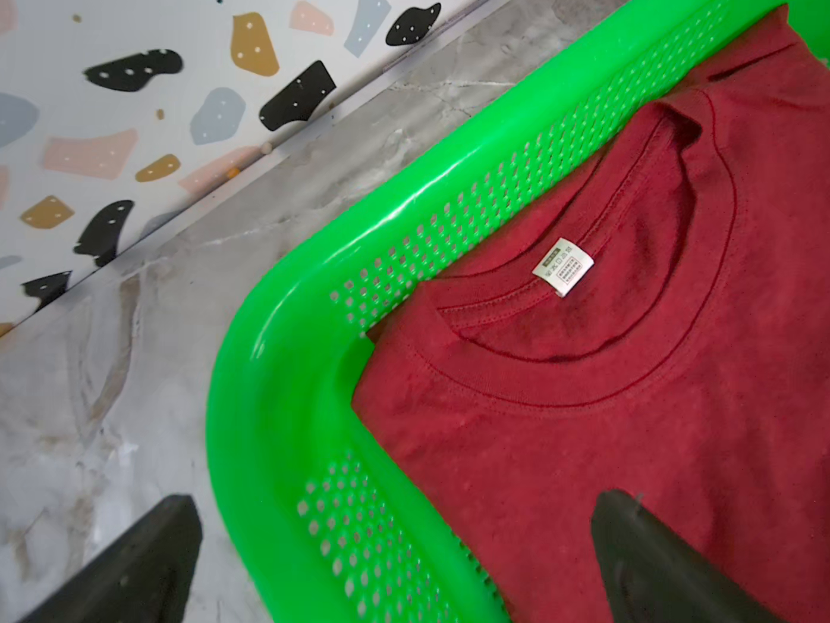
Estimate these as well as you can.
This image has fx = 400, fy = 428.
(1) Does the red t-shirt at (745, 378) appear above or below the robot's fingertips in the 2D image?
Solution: Above
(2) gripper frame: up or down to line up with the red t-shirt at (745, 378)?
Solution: Down
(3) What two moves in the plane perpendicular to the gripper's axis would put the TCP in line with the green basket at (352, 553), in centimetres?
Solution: Left: 1.8 centimetres, down: 6.4 centimetres
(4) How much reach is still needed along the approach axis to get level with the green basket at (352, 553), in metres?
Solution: 0.028 metres
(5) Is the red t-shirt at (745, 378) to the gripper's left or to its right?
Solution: Right
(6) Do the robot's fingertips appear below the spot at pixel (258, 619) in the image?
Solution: No
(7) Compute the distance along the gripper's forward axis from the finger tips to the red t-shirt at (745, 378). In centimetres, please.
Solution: 8.3 centimetres
